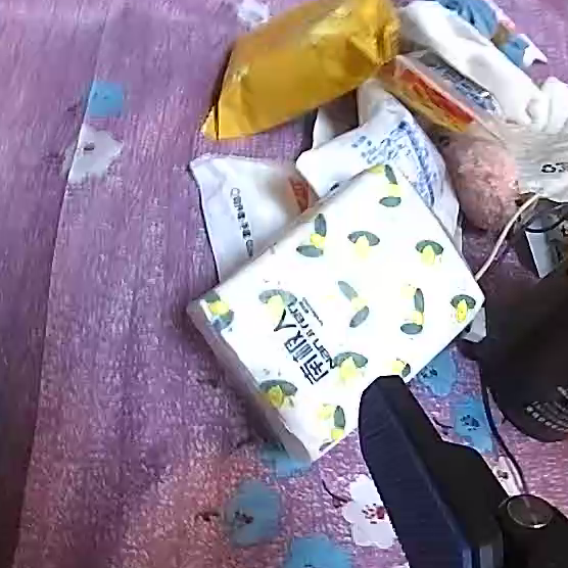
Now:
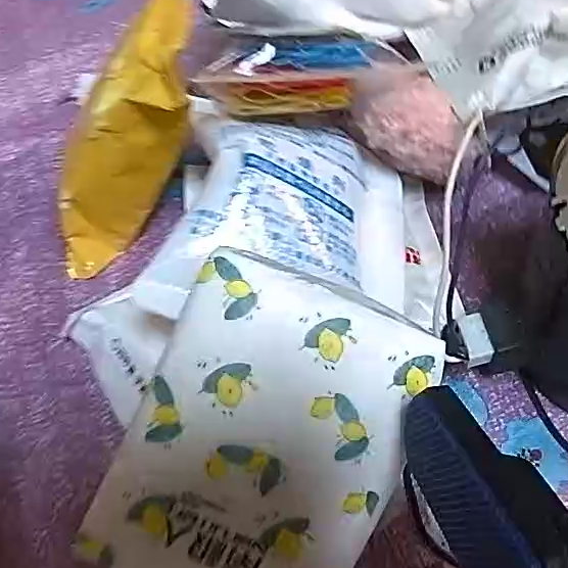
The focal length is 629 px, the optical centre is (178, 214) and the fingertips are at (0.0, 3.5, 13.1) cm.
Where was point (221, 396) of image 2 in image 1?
[356, 248]
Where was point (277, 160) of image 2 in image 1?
[415, 138]
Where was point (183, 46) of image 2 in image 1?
[395, 35]
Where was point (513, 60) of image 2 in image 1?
[567, 177]
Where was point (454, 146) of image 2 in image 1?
[508, 203]
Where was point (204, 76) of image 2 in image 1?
[401, 61]
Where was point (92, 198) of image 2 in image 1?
[259, 86]
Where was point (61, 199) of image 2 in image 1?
[235, 72]
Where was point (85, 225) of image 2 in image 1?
[238, 101]
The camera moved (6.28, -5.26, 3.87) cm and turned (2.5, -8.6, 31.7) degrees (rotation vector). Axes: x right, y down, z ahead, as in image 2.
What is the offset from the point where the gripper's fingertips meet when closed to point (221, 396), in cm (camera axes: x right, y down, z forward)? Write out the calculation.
In image 1: (356, 248)
Lens distortion: small
Without the rotation = (356, 248) rotated by (-2.5, 8.6, -31.7) degrees = (457, 146)
Disparity in y = 146 - 396 = -250 px
Pixels from centre = 146 - 214 = -68 px
Depth = (focal length * move down - pixels from centre * move ahead) / disparity = (629 * (-5.26) - (-68) * 3.87) / (-250) = (-3308.54 - (-263.16)) / (-250) = -3045.38 / (-250) = 12.2 cm
Right of the camera = (x - centre x) * depth / focal length = (221 - 178) * 12.2 / 629 = 0.8 cm
Down from the camera = (y - centre y) * depth / focal length = (396 - 214) * 12.2 / 629 = 3.5 cm
Offset = (right, down, depth) - fingertips = (0.8, 3.5, 12.2) - (0.0, 3.5, 13.1) = (0.8, 0.0, -0.9) cm
Between the fingers? yes
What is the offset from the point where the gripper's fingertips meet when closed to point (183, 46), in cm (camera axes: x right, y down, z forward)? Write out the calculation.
In image 1: (395, 35)
Lens distortion: significant, but it mostly cancels in the depth
Without the rotation = (395, 35) rotated by (-2.5, 8.6, -31.7) degrees = (370, -61)
Disparity in x = 370 - 183 = 187 px
Pixels from centre = 370 - 178 = 192 px
Depth = (focal length * move right - pixels from centre * move ahead) / disparity = (629 * 6.28 - 192 * 3.87) / 187 = (3950.12 - 743.04) / 187 = 3207.08 / 187 = 17.2 cm
Right of the camera = (x - centre x) * depth / focal length = (183 - 178) * 17.2 / 629 = 0.1 cm
Down from the camera = (y - centre y) * depth / focal length = (46 - 214) * 17.2 / 629 = -4.6 cm
Offset = (right, down, depth) - fingertips = (0.1, -4.6, 17.2) - (0.0, 3.5, 13.1) = (0.1, -8.1, 4.1) cm
Between the fingers? no
